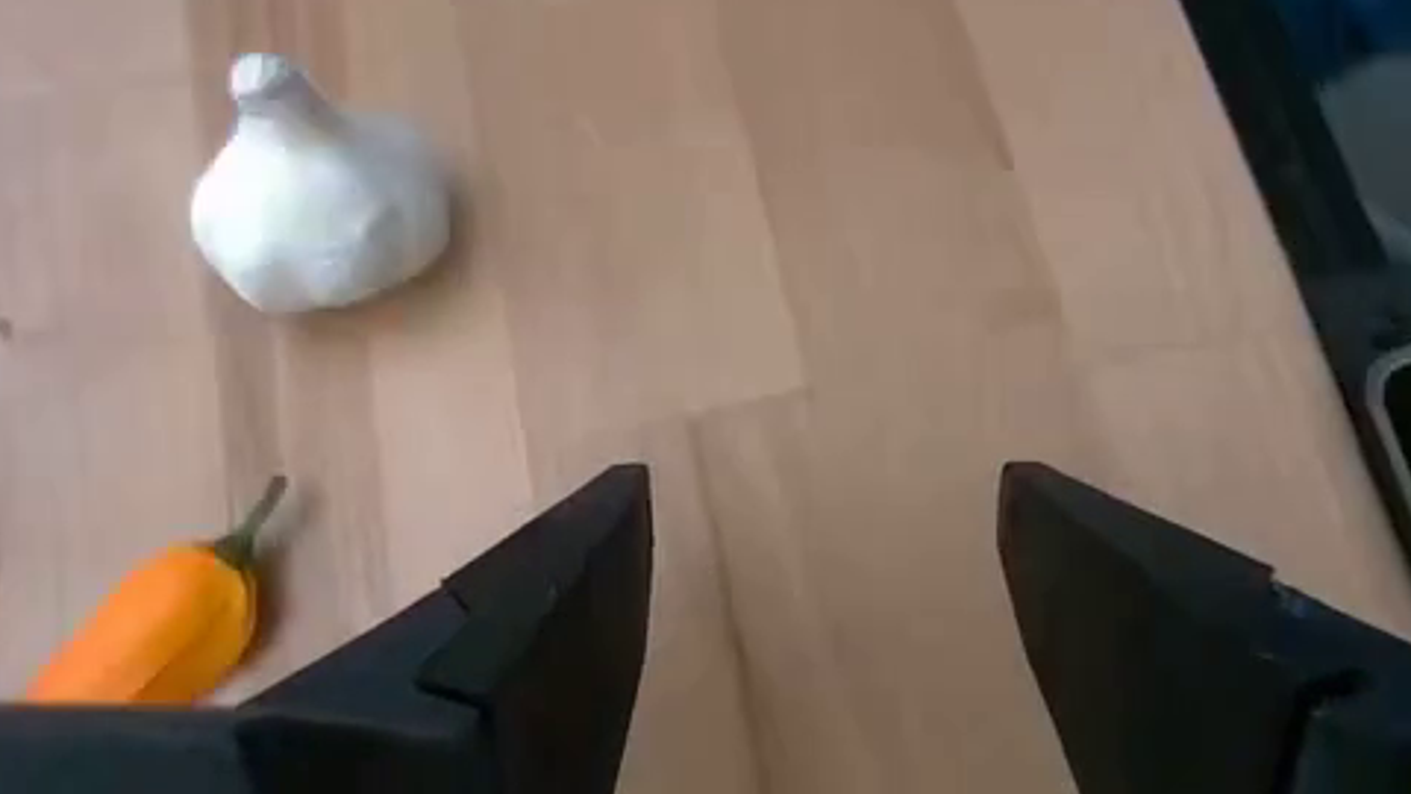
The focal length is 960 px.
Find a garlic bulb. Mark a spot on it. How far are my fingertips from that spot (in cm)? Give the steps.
Where the fingertips would meet: pixel (828, 524), depth ≈ 11.0 cm
Garlic bulb: pixel (324, 201), depth ≈ 13.4 cm
Ahead = object depth − fingertip depth = 13.4 − 11.0 = 2.4 cm
Right of the fingertips ≈ -6.9 cm
Down from the fingertips ≈ -4.1 cm
Total distance = √(ahead² + right² + down²) = √(2.4² + (-6.9)² + (-4.1)²) = 8.4 cm
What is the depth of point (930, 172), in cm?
17.1
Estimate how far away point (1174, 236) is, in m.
0.171
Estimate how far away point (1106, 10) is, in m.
0.185
